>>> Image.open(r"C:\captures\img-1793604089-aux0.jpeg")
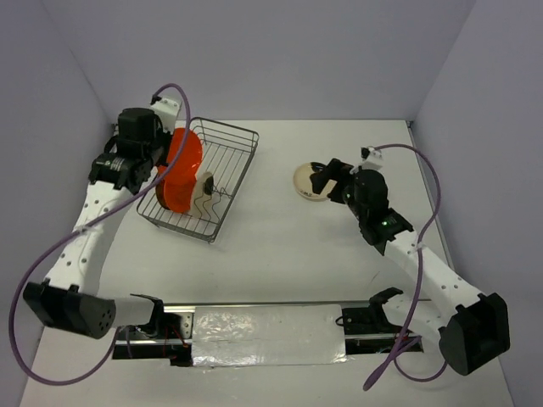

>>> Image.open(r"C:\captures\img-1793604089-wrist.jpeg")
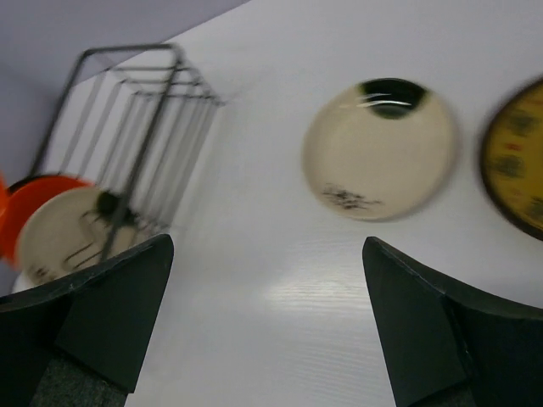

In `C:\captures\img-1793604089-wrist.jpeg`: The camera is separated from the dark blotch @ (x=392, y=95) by 34 cm.
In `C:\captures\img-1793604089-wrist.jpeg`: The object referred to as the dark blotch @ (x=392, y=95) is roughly 6 cm long.
